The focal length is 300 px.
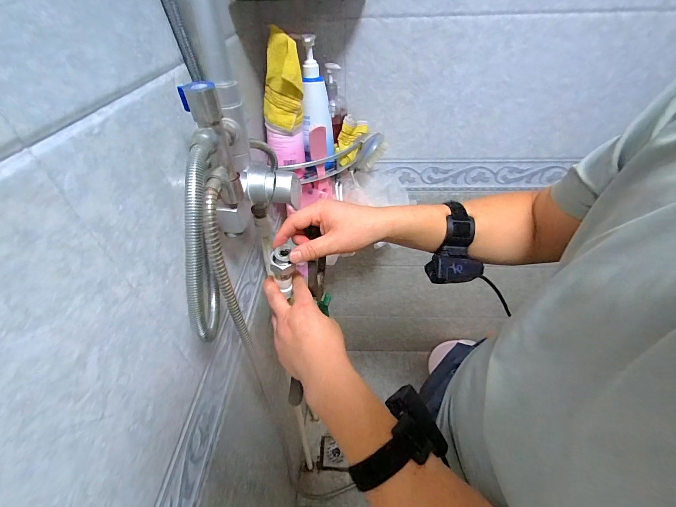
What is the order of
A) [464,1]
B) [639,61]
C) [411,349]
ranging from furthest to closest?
[411,349], [639,61], [464,1]

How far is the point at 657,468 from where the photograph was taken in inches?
5.86

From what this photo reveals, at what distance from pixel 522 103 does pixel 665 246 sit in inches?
23.98

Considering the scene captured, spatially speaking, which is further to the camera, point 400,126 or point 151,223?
point 400,126

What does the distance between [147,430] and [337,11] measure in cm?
66.6

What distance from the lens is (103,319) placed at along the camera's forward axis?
0.22 meters

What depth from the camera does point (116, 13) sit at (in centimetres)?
23.2

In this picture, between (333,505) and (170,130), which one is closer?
(170,130)

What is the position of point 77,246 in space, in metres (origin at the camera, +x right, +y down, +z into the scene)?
(-0.173, -0.004, 0.201)

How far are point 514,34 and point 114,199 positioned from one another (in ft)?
2.29

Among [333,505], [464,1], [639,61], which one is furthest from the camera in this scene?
[333,505]

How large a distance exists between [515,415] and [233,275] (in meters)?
0.41

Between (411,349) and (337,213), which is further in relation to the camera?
(411,349)

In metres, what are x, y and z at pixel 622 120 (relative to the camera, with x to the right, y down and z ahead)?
(0.636, -0.298, 0.675)

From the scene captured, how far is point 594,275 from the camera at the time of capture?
230 mm

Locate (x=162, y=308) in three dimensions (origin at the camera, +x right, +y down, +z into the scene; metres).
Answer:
(-0.170, 0.053, 0.293)

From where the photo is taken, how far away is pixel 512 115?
0.68m

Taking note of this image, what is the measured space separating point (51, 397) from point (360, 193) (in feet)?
1.94

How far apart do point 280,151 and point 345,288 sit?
649 mm

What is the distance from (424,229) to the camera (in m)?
0.38

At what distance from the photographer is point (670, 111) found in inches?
8.76

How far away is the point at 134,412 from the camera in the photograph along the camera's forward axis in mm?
257

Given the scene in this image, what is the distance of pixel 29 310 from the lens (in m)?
0.17
